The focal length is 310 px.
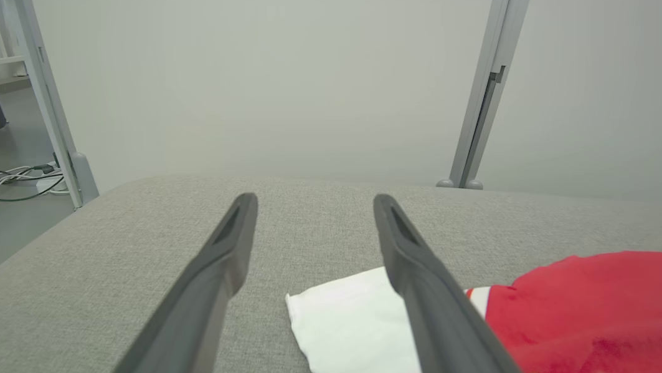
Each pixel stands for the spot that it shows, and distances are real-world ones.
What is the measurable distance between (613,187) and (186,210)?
90.8 centimetres

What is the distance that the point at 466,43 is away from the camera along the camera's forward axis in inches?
23.26

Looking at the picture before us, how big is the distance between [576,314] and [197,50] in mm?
727

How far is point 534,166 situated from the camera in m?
0.703

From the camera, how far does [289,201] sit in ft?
1.247

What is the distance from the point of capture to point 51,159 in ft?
4.122

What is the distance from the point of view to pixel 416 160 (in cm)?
71.3

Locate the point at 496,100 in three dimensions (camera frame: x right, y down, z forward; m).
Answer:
(0.348, -0.181, 0.641)

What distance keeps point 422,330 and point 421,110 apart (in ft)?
2.119

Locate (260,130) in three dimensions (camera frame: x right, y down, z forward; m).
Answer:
(-0.164, -0.131, 0.708)

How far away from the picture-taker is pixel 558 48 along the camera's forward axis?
1.918 feet

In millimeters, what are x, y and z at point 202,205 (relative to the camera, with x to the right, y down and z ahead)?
(-156, 24, 366)

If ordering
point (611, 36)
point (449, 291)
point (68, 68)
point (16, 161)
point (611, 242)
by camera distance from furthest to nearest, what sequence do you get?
1. point (16, 161)
2. point (68, 68)
3. point (611, 36)
4. point (611, 242)
5. point (449, 291)

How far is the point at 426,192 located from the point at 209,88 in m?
0.526

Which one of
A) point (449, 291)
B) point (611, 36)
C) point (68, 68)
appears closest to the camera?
point (449, 291)

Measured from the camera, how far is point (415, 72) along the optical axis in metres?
0.622

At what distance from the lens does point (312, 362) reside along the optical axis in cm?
19.2

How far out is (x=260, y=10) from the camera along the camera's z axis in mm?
589

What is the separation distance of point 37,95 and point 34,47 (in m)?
0.174

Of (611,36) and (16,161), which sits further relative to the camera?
(16,161)

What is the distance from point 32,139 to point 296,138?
1.608 meters

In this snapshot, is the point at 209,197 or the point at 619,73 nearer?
the point at 209,197

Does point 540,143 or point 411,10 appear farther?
point 540,143
